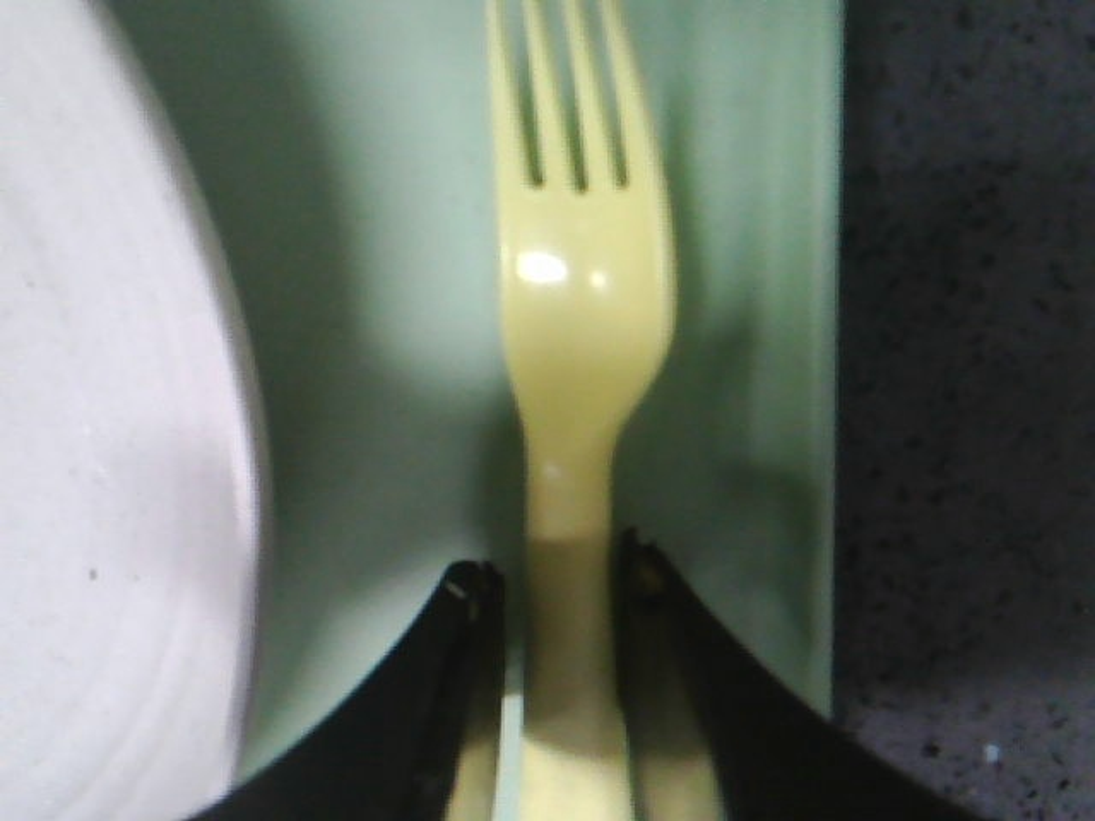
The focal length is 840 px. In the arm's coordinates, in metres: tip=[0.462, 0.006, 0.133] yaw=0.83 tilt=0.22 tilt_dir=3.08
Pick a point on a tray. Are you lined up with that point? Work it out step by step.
Tray: pixel (394, 342)
Spot straight below the gripper: (563, 621)
Offset right in the image ≈ -0.026 m
Offset up in the image ≈ 0.037 m
Image right, in the arm's axes = (cos(yaw), sin(yaw)) = (cos(0.83), sin(0.83)) = (0.675, 0.738)
Image up, in the arm's axes = (-sin(yaw), cos(yaw)) = (-0.738, 0.675)
Move = offset right × image right + offset up × image up = -0.026 × (0.675, 0.738) + 0.037 × (-0.738, 0.675) = (-0.045, 0.006) m
New position = tip + move = (0.462, 0.006) + (-0.045, 0.006) = (0.417, 0.012) m
Length of the move = √((-0.045)² + 0.006²) = 0.045 m
Lined up (within 0.02 m)? 0.045 ≥ 0.02, so no
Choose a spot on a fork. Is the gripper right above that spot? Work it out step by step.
Fork: pixel (572, 291)
Spot straight below the gripper: (563, 621)
Offset right in the image ≈ 0.002 m
Offset up in the image ≈ 0.045 m
Image right, in the arm's axes = (cos(yaw), sin(yaw)) = (cos(0.83), sin(0.83)) = (0.675, 0.738)
Image up, in the arm's axes = (-sin(yaw), cos(yaw)) = (-0.738, 0.675)
Move = offset right × image right + offset up × image up = 0.002 × (0.675, 0.738) + 0.045 × (-0.738, 0.675) = (-0.032, 0.032) m
New position = tip + move = (0.462, 0.006) + (-0.032, 0.032) = (0.430, 0.038) m
Length of the move = √((-0.032)² + 0.032²) = 0.045 m
Lined up (within 0.02 m)? 0.045 ≥ 0.02, so no
